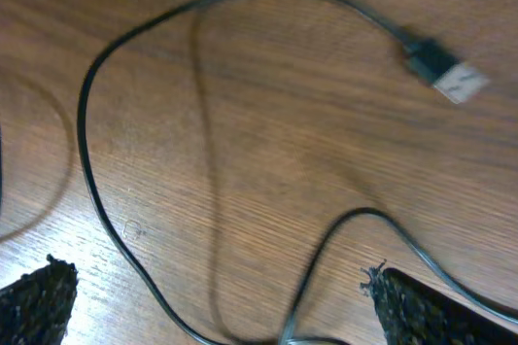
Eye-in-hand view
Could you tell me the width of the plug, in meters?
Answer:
0.015
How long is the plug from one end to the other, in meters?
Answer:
0.037
